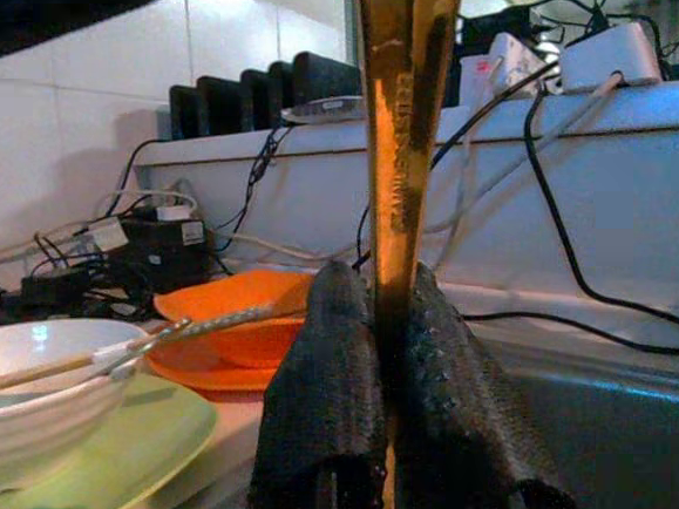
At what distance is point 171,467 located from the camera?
263 millimetres

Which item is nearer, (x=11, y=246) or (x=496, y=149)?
(x=496, y=149)

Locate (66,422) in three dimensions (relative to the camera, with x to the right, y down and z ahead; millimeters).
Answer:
(-148, 91, 255)

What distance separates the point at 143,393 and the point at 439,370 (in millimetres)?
336

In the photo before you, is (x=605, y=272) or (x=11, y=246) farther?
(x=11, y=246)

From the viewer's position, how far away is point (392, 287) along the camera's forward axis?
7.3cm

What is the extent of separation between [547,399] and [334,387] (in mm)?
376

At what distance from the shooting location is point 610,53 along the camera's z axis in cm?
38.8

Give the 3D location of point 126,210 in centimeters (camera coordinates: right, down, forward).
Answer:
(-37.7, -7.8, 82.4)

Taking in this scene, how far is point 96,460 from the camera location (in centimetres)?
27.0

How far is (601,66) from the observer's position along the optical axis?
393 millimetres

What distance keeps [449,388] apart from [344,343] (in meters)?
0.02

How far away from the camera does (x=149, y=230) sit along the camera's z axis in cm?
68.9

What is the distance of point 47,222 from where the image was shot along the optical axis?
0.76 meters

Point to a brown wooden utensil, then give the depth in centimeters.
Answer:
[403, 142], 6.5 centimeters

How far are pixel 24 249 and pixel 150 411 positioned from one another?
0.56 meters

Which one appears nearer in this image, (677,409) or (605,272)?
(677,409)

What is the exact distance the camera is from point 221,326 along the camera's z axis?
27.1 centimetres
